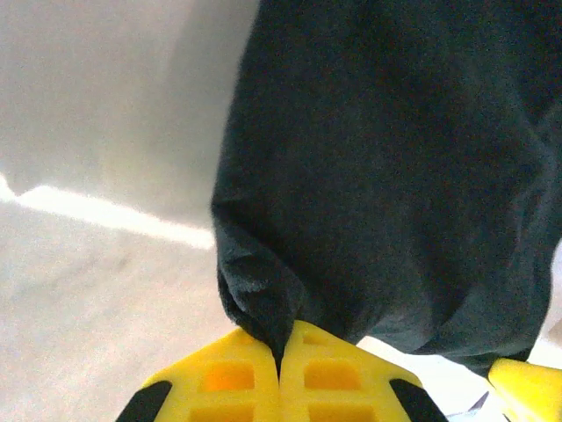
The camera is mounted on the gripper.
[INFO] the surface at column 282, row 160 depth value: 4.9 in
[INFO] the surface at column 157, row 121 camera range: 4.0 in
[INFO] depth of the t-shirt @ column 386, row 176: 5.9 in
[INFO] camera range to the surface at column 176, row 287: 5.4 in
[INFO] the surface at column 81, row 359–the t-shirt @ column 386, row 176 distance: 5.7 in
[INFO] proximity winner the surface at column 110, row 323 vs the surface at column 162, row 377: The surface at column 162, row 377
